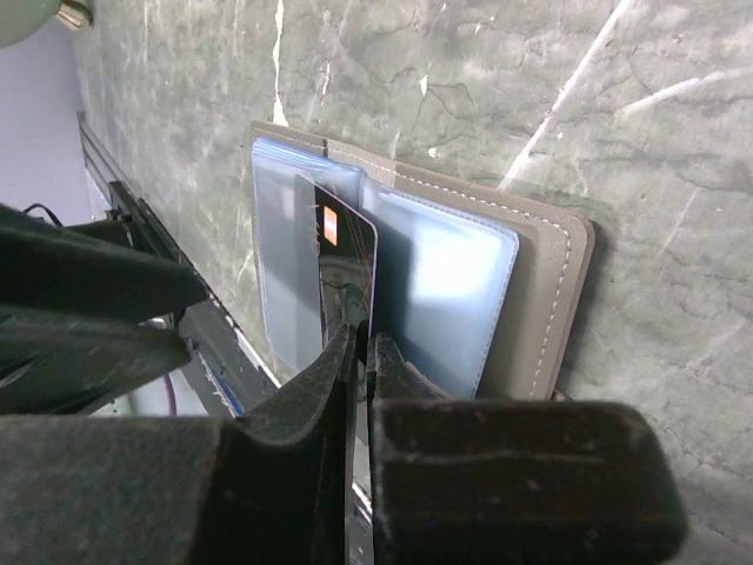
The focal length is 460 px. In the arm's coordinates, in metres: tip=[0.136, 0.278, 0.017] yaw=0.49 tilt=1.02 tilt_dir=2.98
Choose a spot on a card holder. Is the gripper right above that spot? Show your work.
Card holder: at (555, 236)
Going straight down, the gripper lands at: (397, 324)
Offset right in the picture ~ 0.055 m
Offset up in the picture ~ 0.042 m
Picture right, in the arm's axes = (cos(yaw), sin(yaw)) = (cos(0.49), sin(0.49)) = (0.882, 0.471)
Picture up, in the arm's axes = (-sin(yaw), cos(yaw)) = (-0.471, 0.882)
Move = offset right * picture right + offset up * picture up = 0.055 * (0.882, 0.471) + 0.042 * (-0.471, 0.882) = (0.029, 0.063) m
Target = tip + move = (0.136, 0.278) + (0.029, 0.063) = (0.165, 0.341) m
Length of the move = sqrt(0.029**2 + 0.063**2) = 0.069 m
Lined up (within 0.02 m)? 0.069 >= 0.02, so no
